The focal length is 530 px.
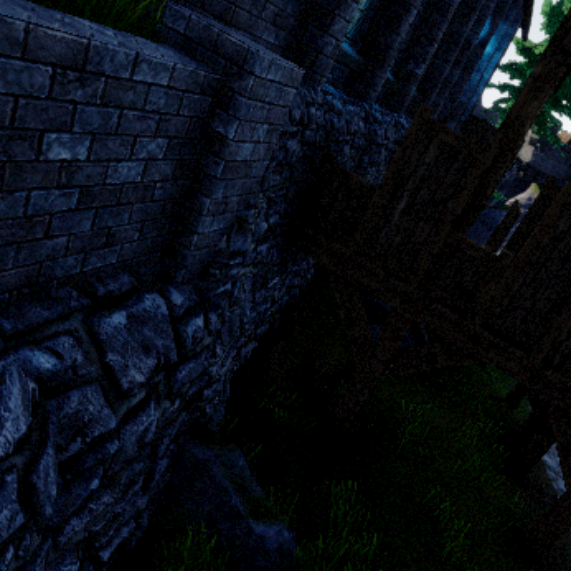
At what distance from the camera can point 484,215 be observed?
84.6 ft

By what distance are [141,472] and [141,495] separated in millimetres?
358

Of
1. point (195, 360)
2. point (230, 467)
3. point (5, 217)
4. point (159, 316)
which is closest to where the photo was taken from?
point (5, 217)

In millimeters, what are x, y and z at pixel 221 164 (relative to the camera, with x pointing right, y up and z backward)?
(-550, 1055, -5037)

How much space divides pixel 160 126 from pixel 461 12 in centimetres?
1325

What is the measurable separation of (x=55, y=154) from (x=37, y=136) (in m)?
0.20

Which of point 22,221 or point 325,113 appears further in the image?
point 325,113

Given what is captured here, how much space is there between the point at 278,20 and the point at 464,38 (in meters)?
10.3

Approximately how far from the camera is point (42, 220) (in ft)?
12.3

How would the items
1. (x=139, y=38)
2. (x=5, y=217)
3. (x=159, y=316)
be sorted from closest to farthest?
1. (x=5, y=217)
2. (x=139, y=38)
3. (x=159, y=316)

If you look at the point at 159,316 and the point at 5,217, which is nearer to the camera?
the point at 5,217

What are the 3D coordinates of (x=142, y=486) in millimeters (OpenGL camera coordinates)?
(-1504, -2159, -5531)

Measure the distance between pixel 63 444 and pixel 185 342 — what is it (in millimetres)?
1715

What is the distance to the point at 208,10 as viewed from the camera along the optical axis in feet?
20.2

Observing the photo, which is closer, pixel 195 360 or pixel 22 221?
pixel 22 221

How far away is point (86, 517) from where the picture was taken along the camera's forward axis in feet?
14.8

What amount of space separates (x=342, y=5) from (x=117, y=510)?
664 cm

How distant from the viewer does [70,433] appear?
12.8 feet

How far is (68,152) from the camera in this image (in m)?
3.66

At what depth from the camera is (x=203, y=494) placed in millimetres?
6139

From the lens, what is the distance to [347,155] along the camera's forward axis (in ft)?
33.4

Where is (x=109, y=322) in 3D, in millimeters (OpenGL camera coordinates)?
(-1404, -334, -4411)

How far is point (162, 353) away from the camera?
5.01 m
